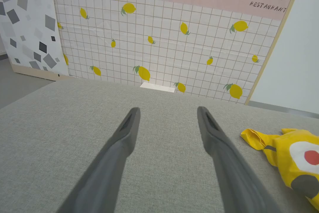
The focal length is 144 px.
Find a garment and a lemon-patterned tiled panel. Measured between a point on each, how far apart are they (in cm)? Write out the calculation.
Garment: pixel (305, 157), depth ≈ 19.2 cm
Lemon-patterned tiled panel: pixel (163, 44), depth ≈ 82.9 cm
Gap across the image ≈ 44.7 cm
Depth gap = 82.9 − 19.2 = 63.7 cm
Total distance = √(gap across the image² + depth gap²) = √(44.7² + 63.7²) = 77.8 cm
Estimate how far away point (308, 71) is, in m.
0.894
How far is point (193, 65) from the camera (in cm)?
86.1
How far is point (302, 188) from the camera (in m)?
0.165
